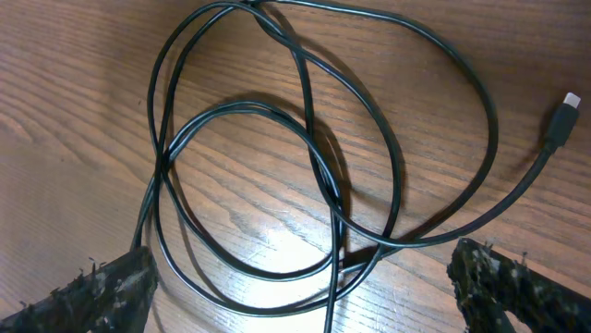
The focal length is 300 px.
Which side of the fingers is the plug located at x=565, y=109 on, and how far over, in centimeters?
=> 14.1cm right
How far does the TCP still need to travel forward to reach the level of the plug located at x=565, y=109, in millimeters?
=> 81mm
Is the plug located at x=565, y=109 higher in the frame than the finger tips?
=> yes
